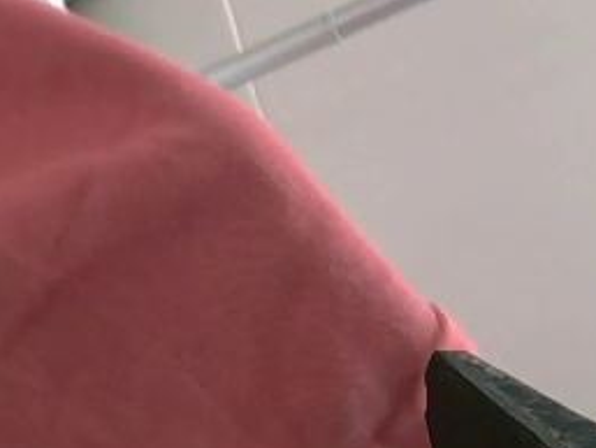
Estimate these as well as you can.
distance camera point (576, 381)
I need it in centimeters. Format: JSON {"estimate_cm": 80.4}
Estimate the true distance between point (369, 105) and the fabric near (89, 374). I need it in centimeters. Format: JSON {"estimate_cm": 71.5}
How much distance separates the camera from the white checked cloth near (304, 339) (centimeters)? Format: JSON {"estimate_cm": null}
